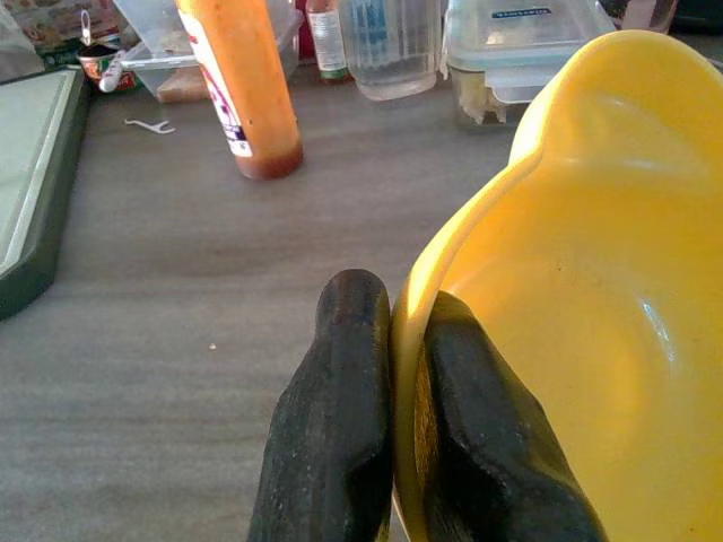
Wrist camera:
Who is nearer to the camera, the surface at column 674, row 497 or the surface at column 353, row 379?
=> surface at column 353, row 379
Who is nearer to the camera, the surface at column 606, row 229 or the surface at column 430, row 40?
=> surface at column 606, row 229
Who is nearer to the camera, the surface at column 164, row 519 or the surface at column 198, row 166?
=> surface at column 164, row 519
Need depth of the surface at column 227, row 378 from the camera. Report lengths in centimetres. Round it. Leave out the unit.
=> 22
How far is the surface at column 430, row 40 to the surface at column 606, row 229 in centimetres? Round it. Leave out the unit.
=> 31
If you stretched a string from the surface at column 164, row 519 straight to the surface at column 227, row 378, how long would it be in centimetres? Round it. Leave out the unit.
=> 6
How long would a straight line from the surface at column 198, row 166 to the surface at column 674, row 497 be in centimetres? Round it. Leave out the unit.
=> 35
